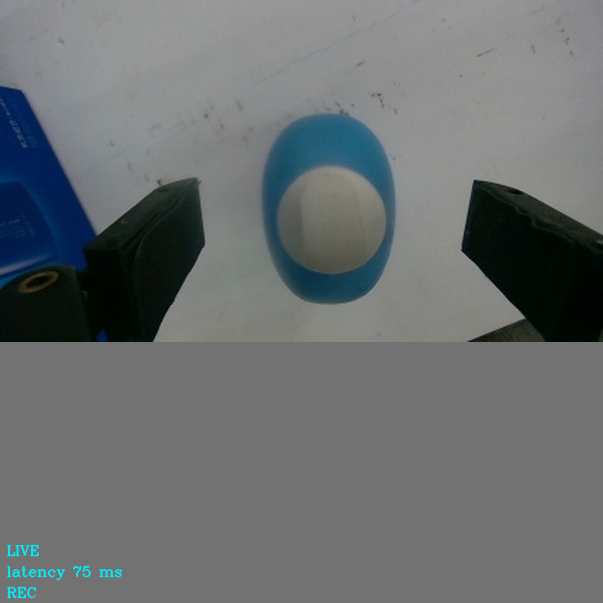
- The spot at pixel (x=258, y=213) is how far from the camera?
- about 28.5 centimeters
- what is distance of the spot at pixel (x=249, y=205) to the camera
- about 28.5 centimeters
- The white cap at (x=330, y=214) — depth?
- about 8.6 centimeters
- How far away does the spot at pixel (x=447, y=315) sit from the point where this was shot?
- about 28.7 centimeters
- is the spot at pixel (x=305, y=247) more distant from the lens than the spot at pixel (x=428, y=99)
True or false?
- false
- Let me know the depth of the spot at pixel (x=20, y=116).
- about 27.0 centimeters
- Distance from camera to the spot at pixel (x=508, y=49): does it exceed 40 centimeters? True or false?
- false
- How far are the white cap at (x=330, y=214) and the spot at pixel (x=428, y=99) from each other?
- about 22.4 centimeters
